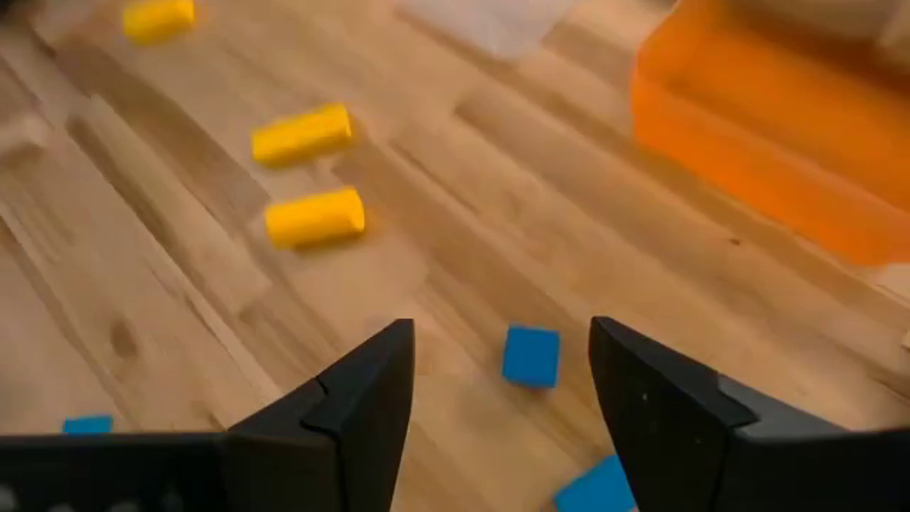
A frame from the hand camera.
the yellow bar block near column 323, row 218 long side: 6.8 cm
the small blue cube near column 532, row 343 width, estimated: 2.9 cm
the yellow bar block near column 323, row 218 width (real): 3.1 cm
